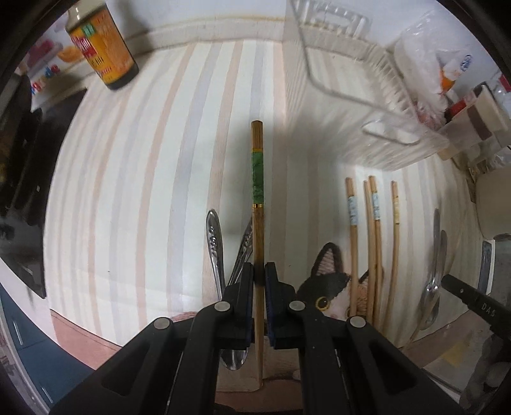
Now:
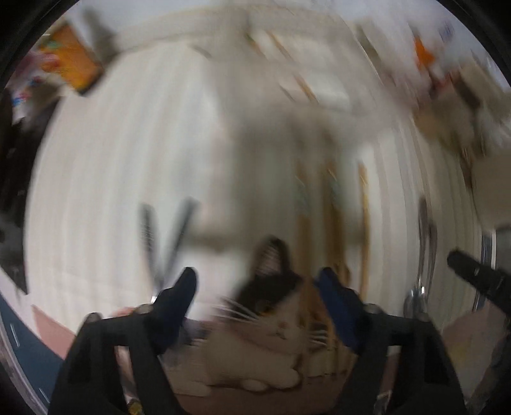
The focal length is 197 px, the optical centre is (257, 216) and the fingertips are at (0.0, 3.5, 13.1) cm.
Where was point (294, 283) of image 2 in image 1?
[345, 282]
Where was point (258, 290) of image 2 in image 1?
[316, 288]
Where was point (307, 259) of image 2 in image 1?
[353, 261]
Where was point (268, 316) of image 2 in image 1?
[325, 310]
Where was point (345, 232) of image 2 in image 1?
[381, 239]
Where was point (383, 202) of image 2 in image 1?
[408, 213]
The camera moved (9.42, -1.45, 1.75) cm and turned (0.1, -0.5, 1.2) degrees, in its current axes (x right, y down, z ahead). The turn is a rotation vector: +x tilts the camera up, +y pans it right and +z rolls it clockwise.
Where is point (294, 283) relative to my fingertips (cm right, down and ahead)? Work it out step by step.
In image 1: (345, 282)
Lens distortion: too large to triangulate
Depth by eye ≈ 16.3 cm
Right of the camera ≈ 3.2 cm
Down from the camera ≈ 5.9 cm
From the fingertips = (right, down, depth) − fingertips = (3.2, 5.9, 16.3) − (0.0, 3.5, 13.1) = (3.2, 2.4, 3.2) cm
Is that point where the fingertips would close? no
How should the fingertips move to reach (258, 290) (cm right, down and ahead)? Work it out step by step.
In image 1: (316, 288)
Lens distortion: too large to triangulate
Depth by eye ≈ 16.2 cm
Right of the camera ≈ 0.1 cm
Down from the camera ≈ 6.4 cm
From the fingertips = (right, down, depth) − fingertips = (0.1, 6.4, 16.2) − (0.0, 3.5, 13.1) = (0.1, 2.9, 3.1) cm
Is that point where the fingertips would close? no
